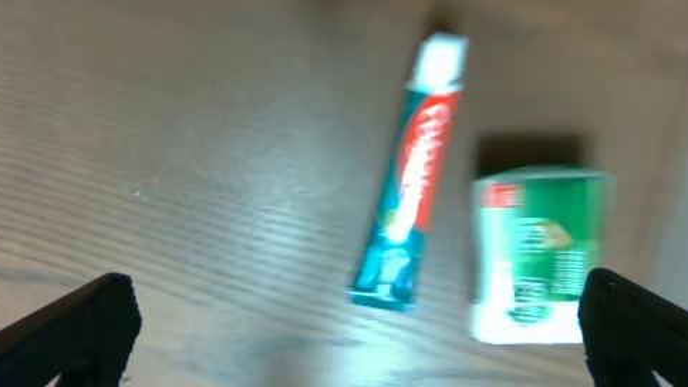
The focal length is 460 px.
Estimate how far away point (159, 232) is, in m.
0.251
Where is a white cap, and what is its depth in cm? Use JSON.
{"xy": [437, 69], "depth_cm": 20.8}
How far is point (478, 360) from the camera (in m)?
0.262
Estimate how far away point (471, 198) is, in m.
0.241
